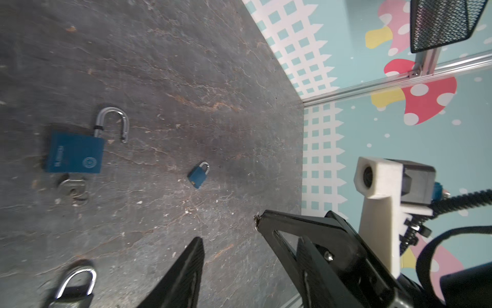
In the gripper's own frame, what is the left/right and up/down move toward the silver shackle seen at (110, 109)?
left 15.6 cm / up 3.7 cm
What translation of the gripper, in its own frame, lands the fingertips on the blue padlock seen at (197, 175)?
left 8.1 cm / down 7.4 cm / forward 17.1 cm
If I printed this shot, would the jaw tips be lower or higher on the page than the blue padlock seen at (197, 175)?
lower
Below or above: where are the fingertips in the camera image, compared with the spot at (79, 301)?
above
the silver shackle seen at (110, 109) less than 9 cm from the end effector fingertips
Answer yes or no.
no
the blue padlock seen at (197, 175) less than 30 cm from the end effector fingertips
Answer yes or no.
yes
